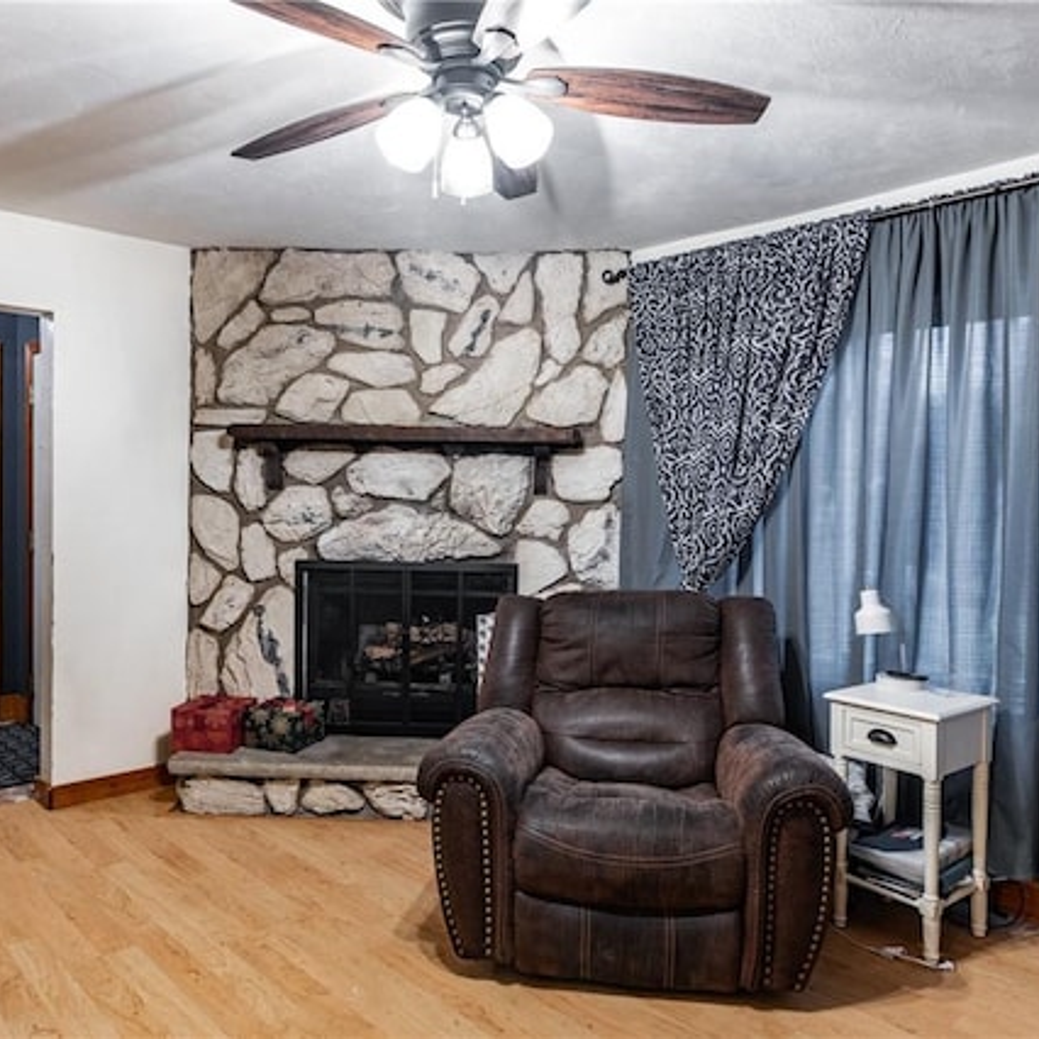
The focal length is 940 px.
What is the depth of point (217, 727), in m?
3.812
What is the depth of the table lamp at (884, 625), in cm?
291.6
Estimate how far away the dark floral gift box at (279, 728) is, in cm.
384.8
